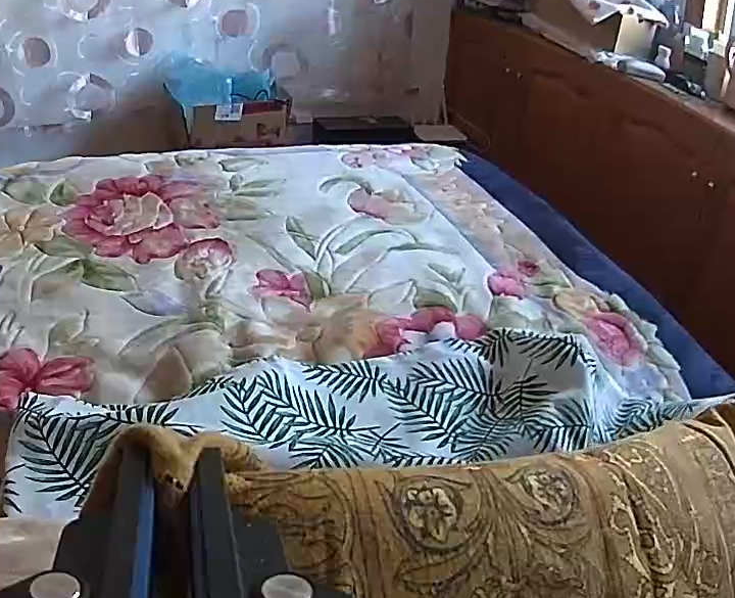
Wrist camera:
**Question:** Give me the depth of pixel [1, 153]. Give it in feet.
**Answer:** 5.1 feet

**Question:** How far away from the viewer does pixel [120, 101] sit (feet)?
**Answer:** 5.4 feet

**Question:** please estimate depth for pixel [274, 378]
Give it in feet.
**Answer:** 2.1 feet

**Question:** Where along the depth axis is pixel [539, 231], counting from the camera (feet)?
**Answer:** 3.9 feet

**Question:** What's the distance between pixel [539, 231] and pixel [534, 133] (feet)?
**Answer:** 2.6 feet

**Question:** What is the depth value of pixel [534, 133] (feet)?
**Answer:** 6.1 feet

**Question:** What's the camera depth reading for pixel [37, 359] (feet)?
**Answer:** 2.1 feet

